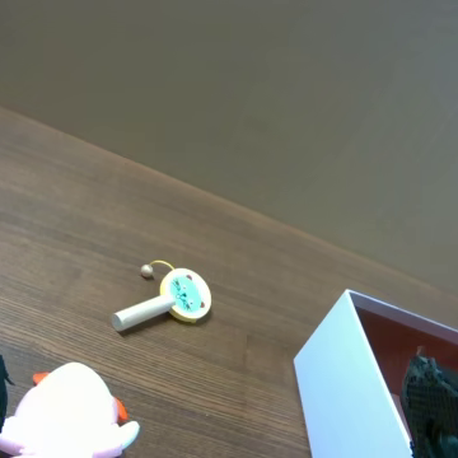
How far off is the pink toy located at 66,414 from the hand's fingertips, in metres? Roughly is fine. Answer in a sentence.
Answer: From the end effector fingertips to the pink toy located at 66,414 it is 0.15m.
